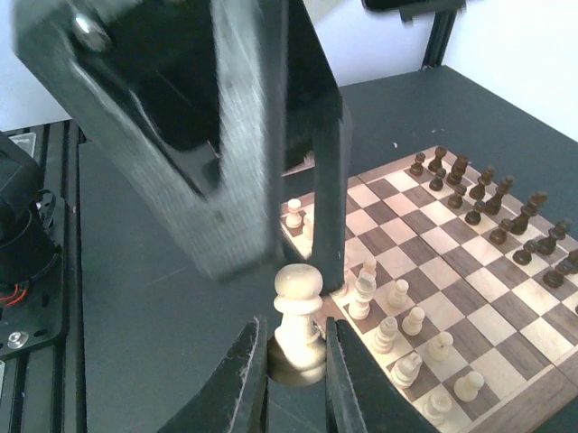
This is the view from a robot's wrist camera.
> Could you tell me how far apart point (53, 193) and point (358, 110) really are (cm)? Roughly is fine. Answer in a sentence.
The segment joining point (53, 193) and point (358, 110) has a length of 47 centimetres.
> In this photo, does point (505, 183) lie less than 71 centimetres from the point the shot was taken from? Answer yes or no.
Yes
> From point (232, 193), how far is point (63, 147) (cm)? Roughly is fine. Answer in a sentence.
Measured point to point, point (232, 193) and point (63, 147) are 58 centimetres apart.
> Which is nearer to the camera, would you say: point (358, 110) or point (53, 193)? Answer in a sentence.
Of point (53, 193) and point (358, 110), the one nearer the lens is point (53, 193).
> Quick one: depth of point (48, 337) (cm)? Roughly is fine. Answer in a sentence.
Point (48, 337) has a depth from the camera of 31 centimetres.
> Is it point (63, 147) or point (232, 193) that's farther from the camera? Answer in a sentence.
When point (63, 147) and point (232, 193) are compared by camera distance, the farther is point (63, 147).
